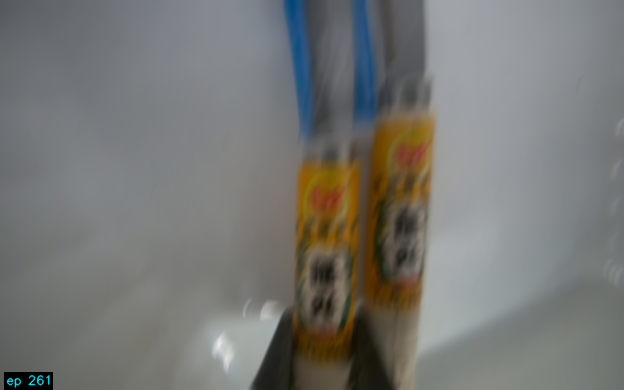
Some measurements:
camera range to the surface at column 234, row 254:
9.4cm.
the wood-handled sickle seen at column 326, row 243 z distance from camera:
6.5cm.
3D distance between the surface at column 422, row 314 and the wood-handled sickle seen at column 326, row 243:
8.3cm.
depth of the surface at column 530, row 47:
8.7cm.
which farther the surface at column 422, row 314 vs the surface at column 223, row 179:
The surface at column 422, row 314.
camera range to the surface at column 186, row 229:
8.7cm.
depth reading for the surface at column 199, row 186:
8.4cm.
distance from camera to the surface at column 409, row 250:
7.5cm.
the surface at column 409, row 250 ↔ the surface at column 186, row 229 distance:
8.5cm.
